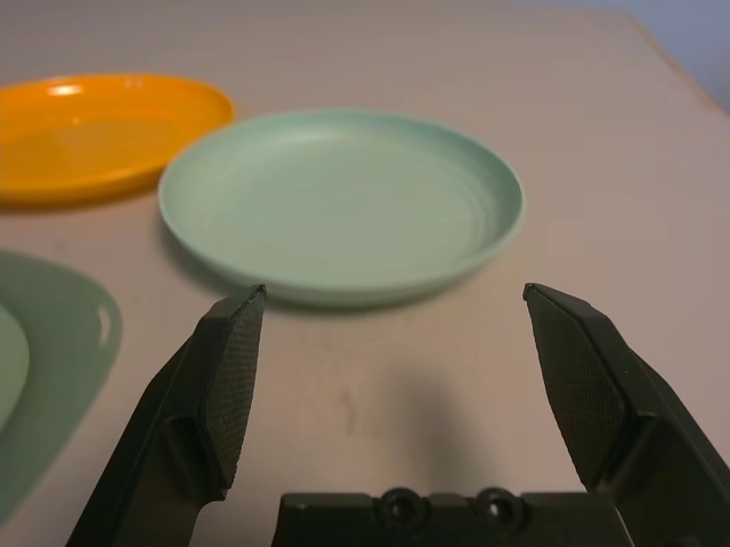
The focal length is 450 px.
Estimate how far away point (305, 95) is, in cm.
39.2
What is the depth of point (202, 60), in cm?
45.4
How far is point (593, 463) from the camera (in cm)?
8.8
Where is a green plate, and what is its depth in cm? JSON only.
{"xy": [341, 199], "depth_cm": 26.2}
